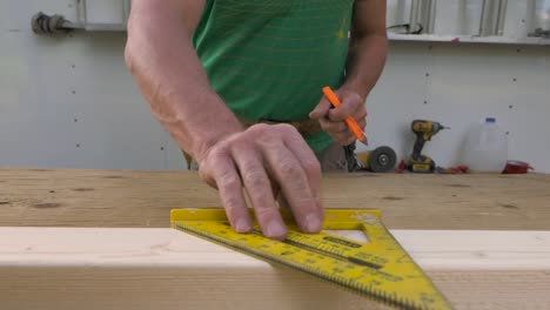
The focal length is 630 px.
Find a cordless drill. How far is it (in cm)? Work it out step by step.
Pixel: (420, 142)
Opposite edges: (417, 172), (427, 121)
Apparent span = sqrt((427 - 417)^2 + (172 - 121)^2) = 52 px
Real span ≈ 20.5 cm
Distance = focal length * real span / apparent span = 630 * 20.5 / 52 = 248.4 cm
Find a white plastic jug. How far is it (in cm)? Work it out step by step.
Pixel: (485, 147)
Opposite edges: (484, 172), (487, 118)
Apparent span = sqrt((487 - 484)^2 + (172 - 118)^2) = 54 px
Real span ≈ 22.6 cm
Distance = focal length * real span / apparent span = 630 * 22.6 / 54 = 263.7 cm
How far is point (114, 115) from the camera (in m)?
2.470
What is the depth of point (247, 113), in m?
1.629
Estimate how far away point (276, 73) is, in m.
1.567
